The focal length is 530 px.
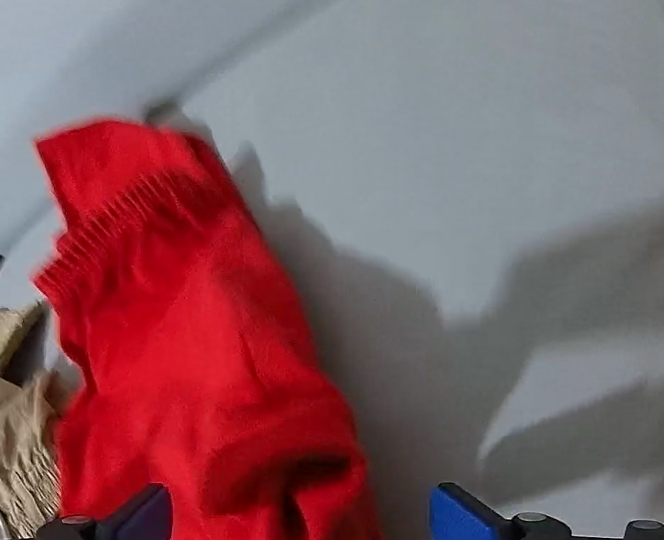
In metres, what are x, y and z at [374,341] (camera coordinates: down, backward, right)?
(0.030, -0.222, 0.018)

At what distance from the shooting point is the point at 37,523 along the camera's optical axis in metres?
0.267

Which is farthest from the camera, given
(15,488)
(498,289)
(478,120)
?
(15,488)

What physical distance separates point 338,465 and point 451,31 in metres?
0.248

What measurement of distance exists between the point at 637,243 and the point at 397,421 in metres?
0.117

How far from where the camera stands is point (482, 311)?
0.653ft

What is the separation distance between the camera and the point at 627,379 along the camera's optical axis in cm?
15.5

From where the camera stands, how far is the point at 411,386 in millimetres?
202

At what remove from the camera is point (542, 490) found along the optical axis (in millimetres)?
154

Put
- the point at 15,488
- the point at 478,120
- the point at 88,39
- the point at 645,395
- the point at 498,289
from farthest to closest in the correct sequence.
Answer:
1. the point at 88,39
2. the point at 15,488
3. the point at 478,120
4. the point at 498,289
5. the point at 645,395

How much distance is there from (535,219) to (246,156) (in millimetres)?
206

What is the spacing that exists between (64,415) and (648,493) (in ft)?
1.143

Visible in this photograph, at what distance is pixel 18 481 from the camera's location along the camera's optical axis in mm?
289

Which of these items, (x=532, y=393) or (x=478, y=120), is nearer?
(x=532, y=393)

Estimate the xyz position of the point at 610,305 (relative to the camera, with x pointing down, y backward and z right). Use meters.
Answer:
(0.009, -0.170, 0.100)

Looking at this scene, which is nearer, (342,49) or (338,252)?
(338,252)

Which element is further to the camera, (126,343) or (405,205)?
(126,343)

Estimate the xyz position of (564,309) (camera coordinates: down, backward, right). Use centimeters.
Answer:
(1.2, -18.0, 8.5)

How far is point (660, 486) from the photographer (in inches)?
5.22

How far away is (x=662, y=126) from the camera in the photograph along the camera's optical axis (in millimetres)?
187

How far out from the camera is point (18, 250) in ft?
2.016

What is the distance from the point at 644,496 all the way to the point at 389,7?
0.320 m

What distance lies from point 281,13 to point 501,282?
330mm
